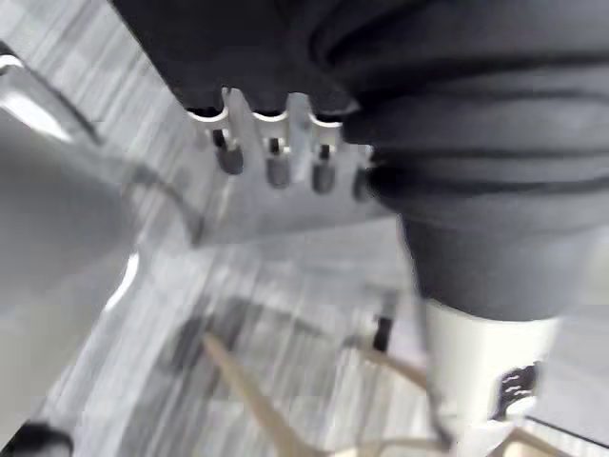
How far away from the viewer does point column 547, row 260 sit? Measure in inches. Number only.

3.5

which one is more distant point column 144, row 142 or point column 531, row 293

point column 144, row 142

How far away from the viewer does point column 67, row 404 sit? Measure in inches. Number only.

18.1

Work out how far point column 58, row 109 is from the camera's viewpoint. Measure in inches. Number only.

18.6

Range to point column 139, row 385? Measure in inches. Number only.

20.1

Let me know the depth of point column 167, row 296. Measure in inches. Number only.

21.4

